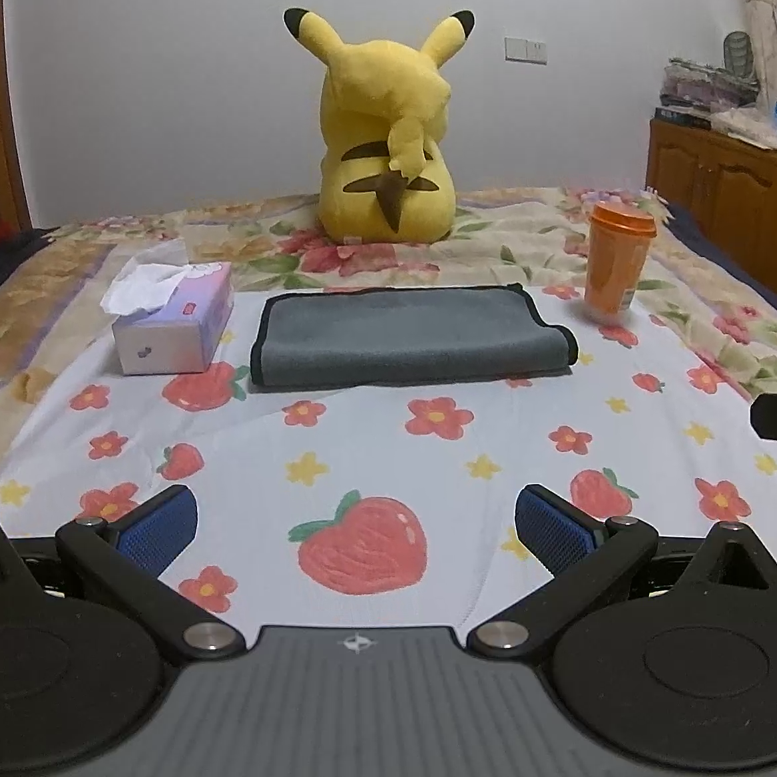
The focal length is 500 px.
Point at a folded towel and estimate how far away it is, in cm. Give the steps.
Location: (411, 333)
Endpoints: (253, 344), (568, 328)
Apparent size = √((568 − 253)² + (344 − 328)²) = 315 px
Physical size ≈ 30.0 cm
Depth = focal length × physical size ÷ apparent size = 500 × 30.0 ÷ 315 = 47.6 cm
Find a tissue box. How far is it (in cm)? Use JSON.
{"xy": [174, 329], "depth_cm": 42.6}
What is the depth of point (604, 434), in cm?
36.7
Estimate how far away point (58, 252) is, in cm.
76.2
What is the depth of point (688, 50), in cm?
139.8
